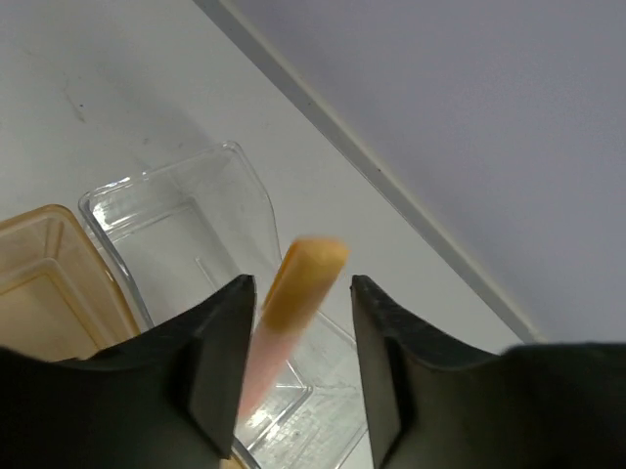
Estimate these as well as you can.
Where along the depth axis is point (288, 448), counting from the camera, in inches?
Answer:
That's 9.1 in.
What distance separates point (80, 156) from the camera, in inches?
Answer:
About 8.3 in.
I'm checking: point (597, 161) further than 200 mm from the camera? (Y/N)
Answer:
Y
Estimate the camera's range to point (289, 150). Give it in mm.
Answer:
Estimated at 303 mm.
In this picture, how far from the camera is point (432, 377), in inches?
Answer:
1.9 in from the camera.
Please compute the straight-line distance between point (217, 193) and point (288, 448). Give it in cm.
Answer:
Straight line: 16.7 cm.
